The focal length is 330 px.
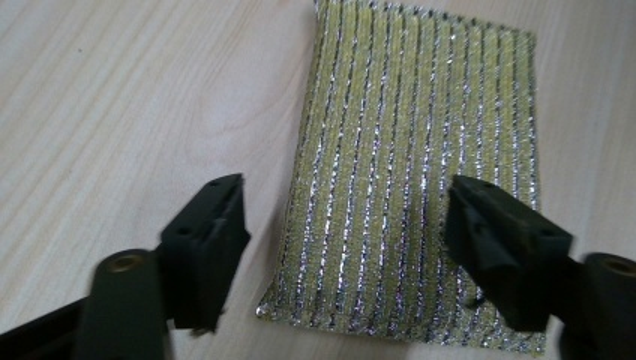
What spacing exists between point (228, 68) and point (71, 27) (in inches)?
2.87

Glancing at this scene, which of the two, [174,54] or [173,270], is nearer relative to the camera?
[173,270]

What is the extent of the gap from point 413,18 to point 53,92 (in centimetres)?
15.5

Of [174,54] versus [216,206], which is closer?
[216,206]

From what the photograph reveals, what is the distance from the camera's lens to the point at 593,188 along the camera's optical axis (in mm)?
128

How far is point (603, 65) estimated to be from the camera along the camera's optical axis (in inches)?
5.64

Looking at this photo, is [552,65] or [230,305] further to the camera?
[552,65]

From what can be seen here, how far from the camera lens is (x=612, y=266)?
0.063 m

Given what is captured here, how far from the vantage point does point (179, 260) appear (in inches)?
2.58

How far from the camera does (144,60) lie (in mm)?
138

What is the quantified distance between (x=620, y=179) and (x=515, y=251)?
0.101m

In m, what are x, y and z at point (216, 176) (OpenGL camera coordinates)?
(-0.039, 0.002, -0.126)

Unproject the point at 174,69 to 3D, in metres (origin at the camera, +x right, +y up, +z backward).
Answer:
(-0.061, 0.047, -0.137)

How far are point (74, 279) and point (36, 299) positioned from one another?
0.013 metres

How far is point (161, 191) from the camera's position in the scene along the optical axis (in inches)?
4.87

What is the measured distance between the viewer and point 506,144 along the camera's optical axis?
0.432ft

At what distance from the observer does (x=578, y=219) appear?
0.124m

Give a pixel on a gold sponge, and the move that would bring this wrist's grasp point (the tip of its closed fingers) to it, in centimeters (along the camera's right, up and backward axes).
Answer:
[408,186], offset (2.4, 0.5, -0.9)
